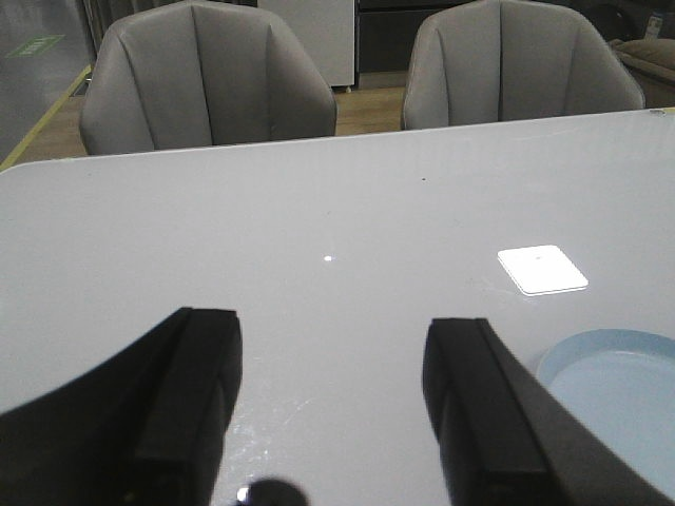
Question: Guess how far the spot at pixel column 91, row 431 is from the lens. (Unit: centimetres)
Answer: Its depth is about 7.0 centimetres.

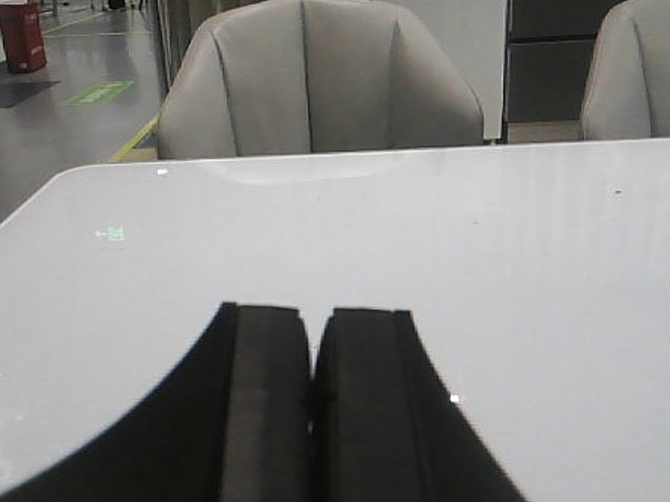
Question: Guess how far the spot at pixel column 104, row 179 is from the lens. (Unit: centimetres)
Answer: Its depth is about 87.0 centimetres.

